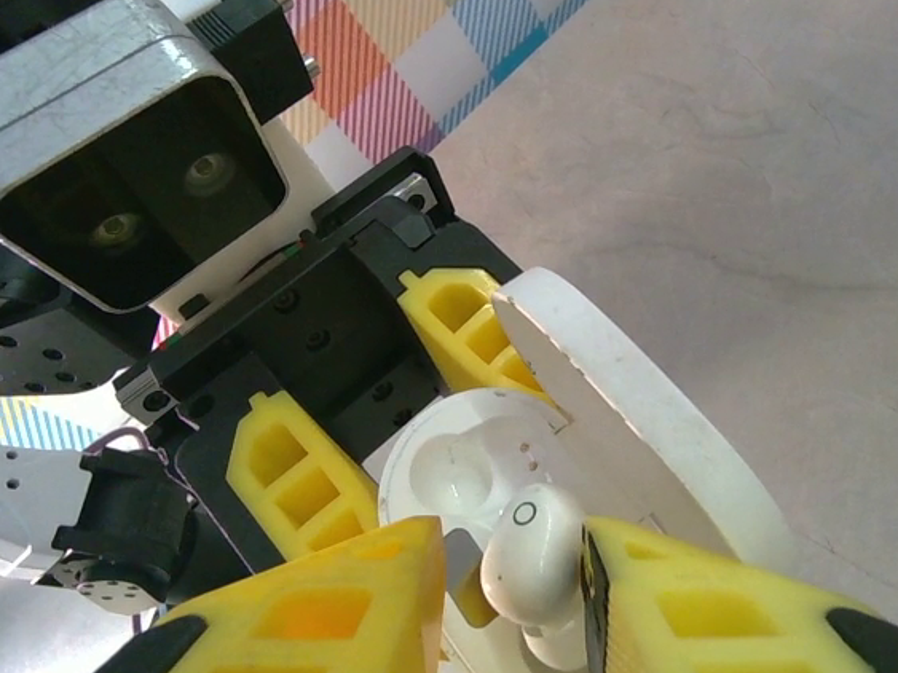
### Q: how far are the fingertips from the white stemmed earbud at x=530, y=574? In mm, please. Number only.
6

